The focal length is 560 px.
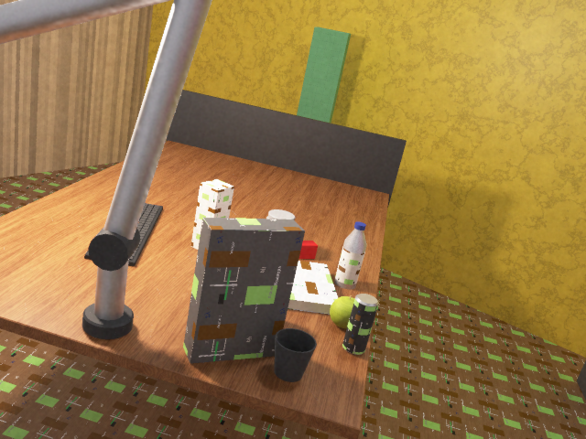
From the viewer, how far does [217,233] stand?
3.375ft

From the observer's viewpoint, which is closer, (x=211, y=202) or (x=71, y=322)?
(x=71, y=322)

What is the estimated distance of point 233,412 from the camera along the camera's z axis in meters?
2.30

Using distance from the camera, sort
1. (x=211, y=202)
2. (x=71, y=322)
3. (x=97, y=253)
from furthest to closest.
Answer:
(x=211, y=202) > (x=71, y=322) > (x=97, y=253)

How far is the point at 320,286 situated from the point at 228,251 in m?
0.50

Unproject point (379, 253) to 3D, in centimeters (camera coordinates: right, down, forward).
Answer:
(28.5, 11.4, 187.3)

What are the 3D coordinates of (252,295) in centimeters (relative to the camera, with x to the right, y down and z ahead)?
(-8.2, 15.3, 111.8)

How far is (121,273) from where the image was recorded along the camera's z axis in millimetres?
1115

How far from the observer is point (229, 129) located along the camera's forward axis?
8.566 ft

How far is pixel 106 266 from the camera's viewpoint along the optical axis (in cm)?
108.4

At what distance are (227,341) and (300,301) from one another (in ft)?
1.02

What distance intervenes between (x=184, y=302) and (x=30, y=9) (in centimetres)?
71.2

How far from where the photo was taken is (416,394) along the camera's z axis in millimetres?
2678

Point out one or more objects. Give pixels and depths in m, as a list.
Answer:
- can (360, 324): 1.246 m
- bottle (352, 258): 1.546 m
- cup (291, 360): 1.107 m
- box (241, 287): 1.099 m

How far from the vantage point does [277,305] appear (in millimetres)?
1154

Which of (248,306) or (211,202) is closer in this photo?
(248,306)

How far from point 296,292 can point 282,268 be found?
1.090 feet

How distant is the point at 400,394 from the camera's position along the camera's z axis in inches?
104.42
